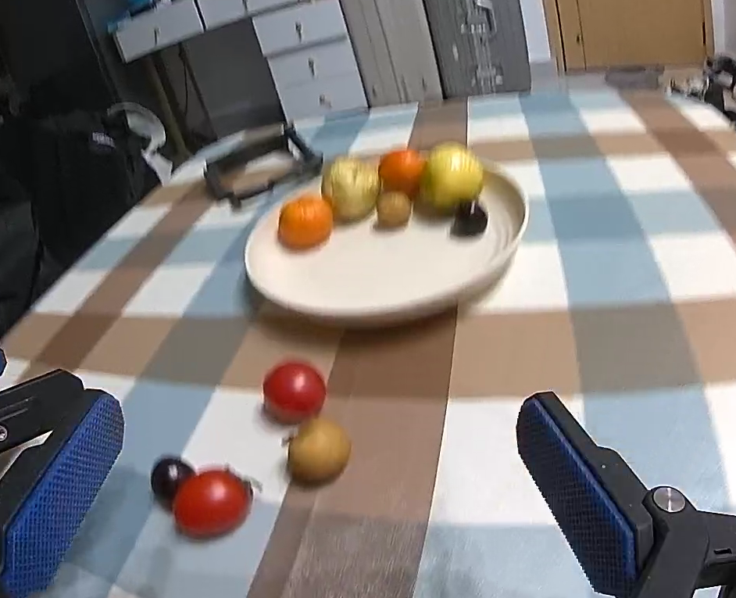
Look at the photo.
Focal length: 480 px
depth of the spot at (x=133, y=306): 14.4 in
lens-to-cream plate located at (x=376, y=271) distance: 12.8 in
deeper object, the spot at (x=154, y=346) vs the tomatoes located at (x=211, y=502): the spot at (x=154, y=346)
straight-line distance the tomatoes located at (x=211, y=502) to the spot at (x=133, y=306): 9.3 in
